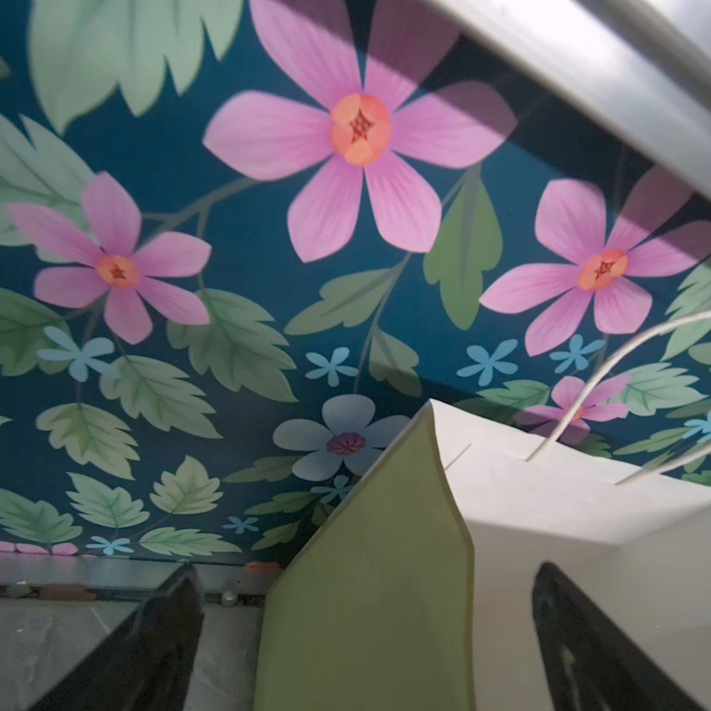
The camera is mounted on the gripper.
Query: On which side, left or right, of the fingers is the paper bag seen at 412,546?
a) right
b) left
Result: a
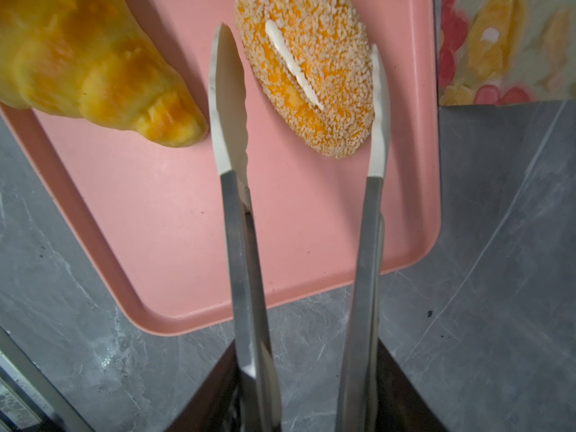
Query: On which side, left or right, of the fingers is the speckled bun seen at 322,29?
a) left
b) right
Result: b
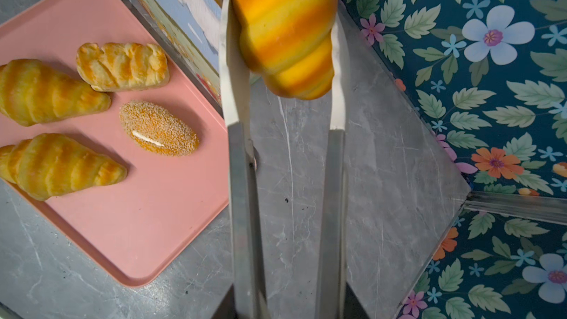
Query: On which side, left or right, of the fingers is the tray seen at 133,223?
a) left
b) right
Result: a
